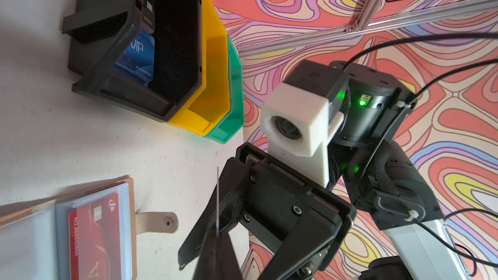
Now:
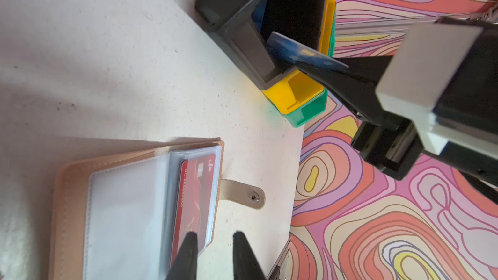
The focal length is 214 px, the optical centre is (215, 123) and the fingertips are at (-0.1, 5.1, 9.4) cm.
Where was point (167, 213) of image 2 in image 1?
[60, 266]
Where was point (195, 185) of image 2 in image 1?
[93, 230]
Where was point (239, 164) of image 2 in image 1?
[161, 193]
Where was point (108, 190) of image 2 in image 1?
out of view
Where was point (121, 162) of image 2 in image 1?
out of view
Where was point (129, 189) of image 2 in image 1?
out of view
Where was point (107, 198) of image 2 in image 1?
out of view
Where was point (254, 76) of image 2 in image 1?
[147, 113]
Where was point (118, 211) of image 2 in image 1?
out of view
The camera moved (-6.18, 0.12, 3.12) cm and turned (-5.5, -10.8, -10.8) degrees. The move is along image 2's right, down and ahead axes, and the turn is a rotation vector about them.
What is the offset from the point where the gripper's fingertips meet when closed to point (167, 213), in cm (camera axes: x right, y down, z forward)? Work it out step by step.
Match in image 1: (60, 266)
Lens distortion: small
Without the rotation = (60, 266) rotated by (5.5, 10.8, 10.8) degrees = (102, 202)
Parallax in x = 102 − 167 = -65 px
Pixels from centre = 102 − 215 = -113 px
Depth = (focal length × move right − pixels from centre × move ahead) ÷ parallax = (214 × (-6.18) − (-113) × 3.12) ÷ (-65) = (-1322.52 − (-352.56)) ÷ (-65) = -969.96 ÷ (-65) = 14.9 cm
Right of the camera ≈ -3.4 cm
Down from the camera ≈ 5.9 cm
Offset = (right, down, depth) − fingertips = (-3.4, 5.9, 14.9) − (-0.1, 5.1, 9.4) = (-3.3, 0.8, 5.5) cm
Would closing now pinch that exact spot? no
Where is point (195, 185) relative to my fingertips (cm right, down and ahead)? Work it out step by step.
Match in image 1: (93, 230)
Lens distortion: small
Without the rotation = (93, 230) rotated by (5.5, 10.8, 10.8) degrees = (131, 180)
Parallax in x = 131 − 195 = -64 px
Pixels from centre = 131 − 215 = -84 px
Depth = (focal length × move right − pixels from centre × move ahead) ÷ parallax = (214 × (-6.18) − (-84) × 3.12) ÷ (-64) = (-1322.52 − (-262.08)) ÷ (-64) = -1060.44 ÷ (-64) = 16.6 cm
Right of the camera ≈ -1.5 cm
Down from the camera ≈ 4.5 cm
Offset = (right, down, depth) − fingertips = (-1.5, 4.5, 16.6) − (-0.1, 5.1, 9.4) = (-1.4, -0.6, 7.2) cm
Would closing now pinch that exact spot? no
